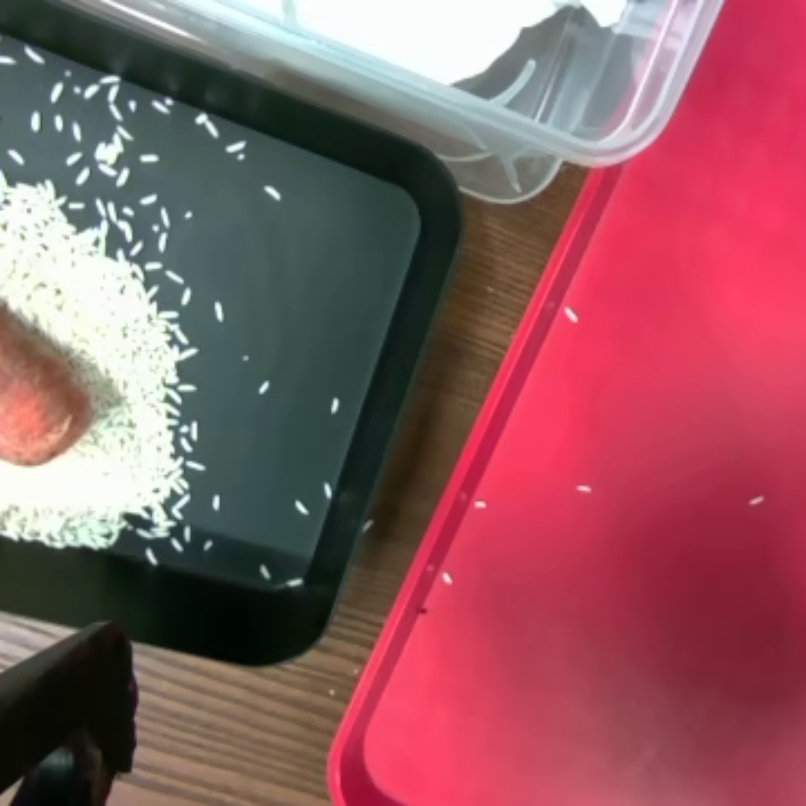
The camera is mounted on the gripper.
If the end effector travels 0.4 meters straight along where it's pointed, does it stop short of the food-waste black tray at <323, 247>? no
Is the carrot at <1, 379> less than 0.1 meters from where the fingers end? no
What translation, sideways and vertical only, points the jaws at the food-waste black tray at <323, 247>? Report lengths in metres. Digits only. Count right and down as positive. (-0.061, -0.007)
